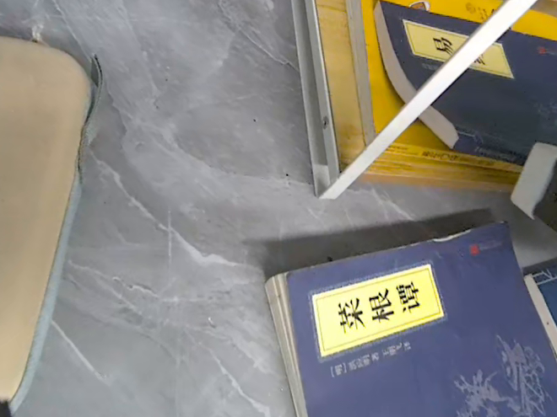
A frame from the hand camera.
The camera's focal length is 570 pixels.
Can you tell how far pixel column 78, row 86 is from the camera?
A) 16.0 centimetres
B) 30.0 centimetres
B
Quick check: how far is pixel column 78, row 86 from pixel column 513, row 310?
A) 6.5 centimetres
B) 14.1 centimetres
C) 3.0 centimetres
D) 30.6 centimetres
D
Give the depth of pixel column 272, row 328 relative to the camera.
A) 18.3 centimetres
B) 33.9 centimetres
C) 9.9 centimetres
B
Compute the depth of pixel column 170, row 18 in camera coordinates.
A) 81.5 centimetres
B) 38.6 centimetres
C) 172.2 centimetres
B
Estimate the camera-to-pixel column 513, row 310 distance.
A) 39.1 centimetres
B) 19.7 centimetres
A
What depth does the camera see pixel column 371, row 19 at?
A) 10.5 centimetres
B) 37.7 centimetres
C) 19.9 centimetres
B
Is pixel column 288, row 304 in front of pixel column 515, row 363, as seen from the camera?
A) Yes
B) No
A
